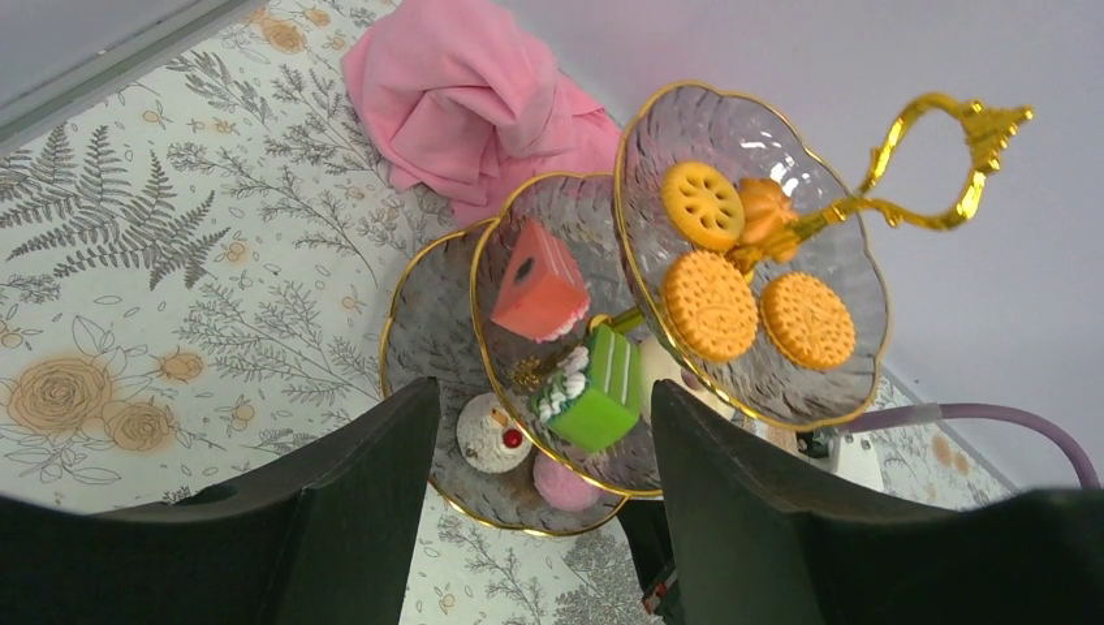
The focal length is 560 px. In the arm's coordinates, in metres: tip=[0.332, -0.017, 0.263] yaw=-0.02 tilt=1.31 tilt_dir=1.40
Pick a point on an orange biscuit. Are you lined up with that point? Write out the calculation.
Orange biscuit: at (806, 318)
Where the gripper would land if it went straight down: (360, 485)
Gap right in the picture ≈ 0.141 m
Gap up in the picture ≈ 0.056 m
Picture right, in the arm's axes = (cos(yaw), sin(yaw)) = (cos(-0.02), sin(-0.02)) = (1.000, -0.020)
Picture up, in the arm's axes = (-sin(yaw), cos(yaw)) = (0.020, 1.000)
Move = gap right · picture right + gap up · picture up = 0.141 · (1.000, -0.020) + 0.056 · (0.020, 1.000) = (0.142, 0.053) m
New position = tip + move = (0.332, -0.017) + (0.142, 0.053) = (0.474, 0.036) m
Length of the move = √(0.142² + 0.053²) = 0.152 m
Lined up (within 0.02 m)? 0.152 ≥ 0.02, so no
